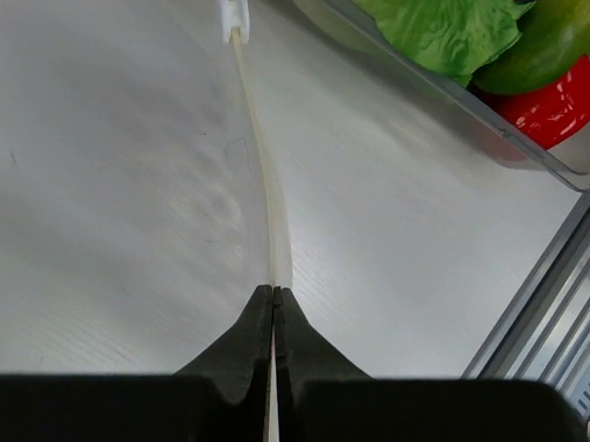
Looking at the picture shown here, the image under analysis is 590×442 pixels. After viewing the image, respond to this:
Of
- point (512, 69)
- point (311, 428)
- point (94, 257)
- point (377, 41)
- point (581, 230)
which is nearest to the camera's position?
point (311, 428)

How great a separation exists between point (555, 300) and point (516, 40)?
0.942 feet

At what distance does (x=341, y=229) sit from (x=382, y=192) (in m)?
0.049

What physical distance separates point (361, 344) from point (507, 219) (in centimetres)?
18.9

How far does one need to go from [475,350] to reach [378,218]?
0.544 ft

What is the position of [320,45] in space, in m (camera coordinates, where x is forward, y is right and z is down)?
(0.357, 0.020, -0.136)

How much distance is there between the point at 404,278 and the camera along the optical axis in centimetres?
39.3

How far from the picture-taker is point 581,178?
0.347 m

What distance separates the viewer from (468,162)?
41.5cm

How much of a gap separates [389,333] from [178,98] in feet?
0.835

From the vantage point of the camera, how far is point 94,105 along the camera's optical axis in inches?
11.77

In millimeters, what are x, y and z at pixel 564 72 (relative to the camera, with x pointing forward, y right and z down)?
(327, 190, -104)

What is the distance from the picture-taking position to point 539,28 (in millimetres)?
311

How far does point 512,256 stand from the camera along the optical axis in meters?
0.439

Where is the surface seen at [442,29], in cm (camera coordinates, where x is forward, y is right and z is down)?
(27.4, 8.7, -11.3)

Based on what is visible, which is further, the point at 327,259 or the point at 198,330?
the point at 327,259

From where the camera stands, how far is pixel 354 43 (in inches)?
12.79

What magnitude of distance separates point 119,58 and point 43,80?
5.0cm

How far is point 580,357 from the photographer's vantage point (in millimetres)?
477

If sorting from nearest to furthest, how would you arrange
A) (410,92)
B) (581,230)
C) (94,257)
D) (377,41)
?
(377,41) → (94,257) → (410,92) → (581,230)

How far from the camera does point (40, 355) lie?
0.289 meters

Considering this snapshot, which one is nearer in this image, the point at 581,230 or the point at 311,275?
the point at 311,275

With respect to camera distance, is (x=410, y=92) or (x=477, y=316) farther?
(x=477, y=316)
